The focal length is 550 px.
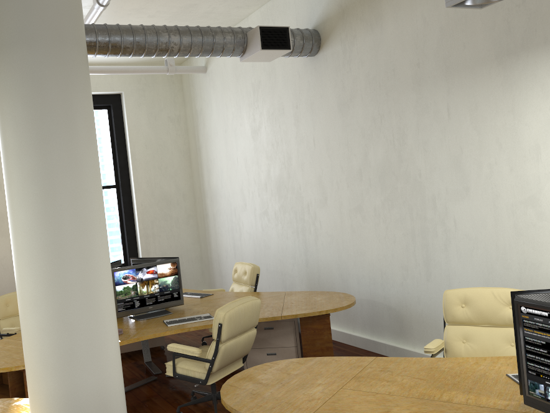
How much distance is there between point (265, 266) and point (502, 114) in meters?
4.26

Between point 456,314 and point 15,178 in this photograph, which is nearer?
point 15,178

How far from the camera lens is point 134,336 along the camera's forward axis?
15.8 ft

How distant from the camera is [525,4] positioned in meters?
4.62

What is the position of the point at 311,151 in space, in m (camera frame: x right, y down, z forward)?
(0.44, -0.68, 7.07)

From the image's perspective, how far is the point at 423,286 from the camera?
5.77 metres

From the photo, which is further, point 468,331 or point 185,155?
point 185,155

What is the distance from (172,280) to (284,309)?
4.08ft

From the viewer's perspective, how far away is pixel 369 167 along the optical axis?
6235 millimetres

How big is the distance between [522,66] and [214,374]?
3.46 metres

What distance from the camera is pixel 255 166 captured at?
825 centimetres

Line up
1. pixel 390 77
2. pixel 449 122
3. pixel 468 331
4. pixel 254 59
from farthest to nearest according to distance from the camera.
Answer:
pixel 254 59 → pixel 390 77 → pixel 449 122 → pixel 468 331

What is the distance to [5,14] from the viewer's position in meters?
2.60

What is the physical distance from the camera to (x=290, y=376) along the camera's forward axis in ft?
11.5

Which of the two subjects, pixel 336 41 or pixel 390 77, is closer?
pixel 390 77

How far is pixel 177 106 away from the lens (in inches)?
398

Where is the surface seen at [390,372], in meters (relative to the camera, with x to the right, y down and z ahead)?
(0.68, 1.00, 3.48)

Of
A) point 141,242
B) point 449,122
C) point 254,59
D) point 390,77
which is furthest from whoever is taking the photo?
point 141,242

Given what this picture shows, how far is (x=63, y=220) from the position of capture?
8.72 feet

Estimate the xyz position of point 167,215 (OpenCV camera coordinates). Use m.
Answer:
(-1.95, 0.17, 9.93)

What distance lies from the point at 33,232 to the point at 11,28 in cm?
103

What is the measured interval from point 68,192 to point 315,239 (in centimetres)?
480

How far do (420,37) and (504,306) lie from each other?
8.51 feet
